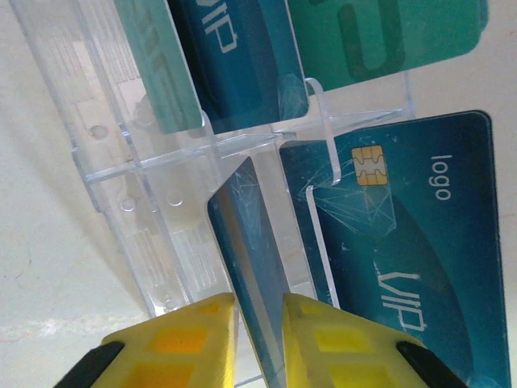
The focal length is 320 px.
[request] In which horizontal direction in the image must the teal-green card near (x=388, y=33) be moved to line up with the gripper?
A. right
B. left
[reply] B. left
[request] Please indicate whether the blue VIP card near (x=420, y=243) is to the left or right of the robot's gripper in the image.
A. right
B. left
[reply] A. right
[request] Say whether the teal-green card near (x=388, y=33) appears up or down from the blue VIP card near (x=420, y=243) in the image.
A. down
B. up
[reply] B. up
